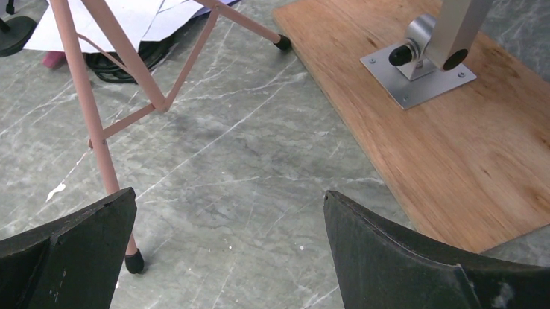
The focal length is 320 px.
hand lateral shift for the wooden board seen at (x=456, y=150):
10 in to the right
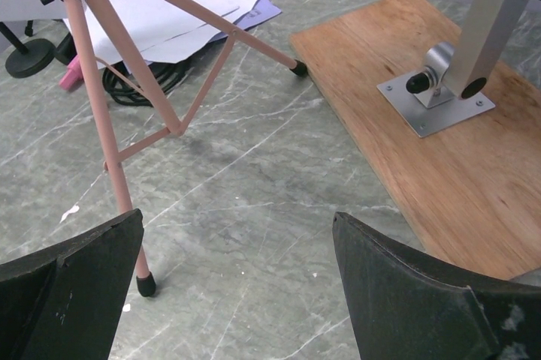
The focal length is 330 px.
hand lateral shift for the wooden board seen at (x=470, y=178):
10 in to the right
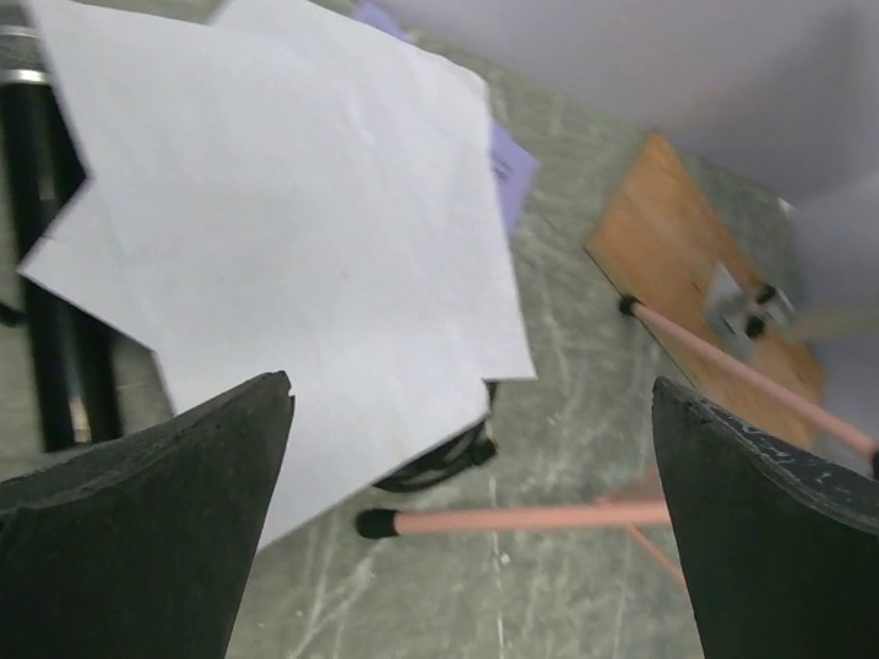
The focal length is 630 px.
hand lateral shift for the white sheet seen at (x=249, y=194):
6 in to the left
